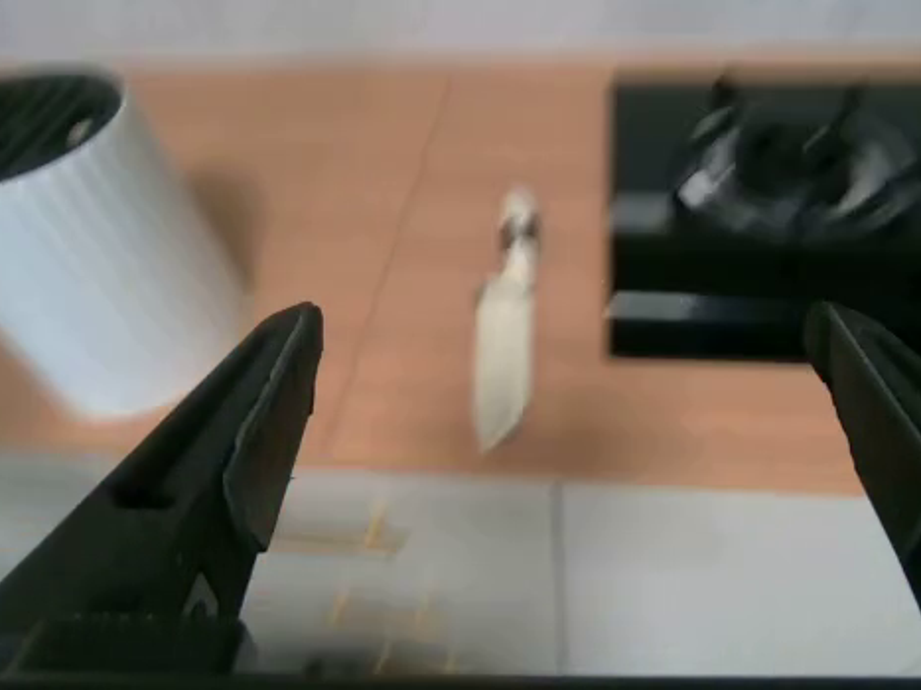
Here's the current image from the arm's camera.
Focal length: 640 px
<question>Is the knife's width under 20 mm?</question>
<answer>no</answer>
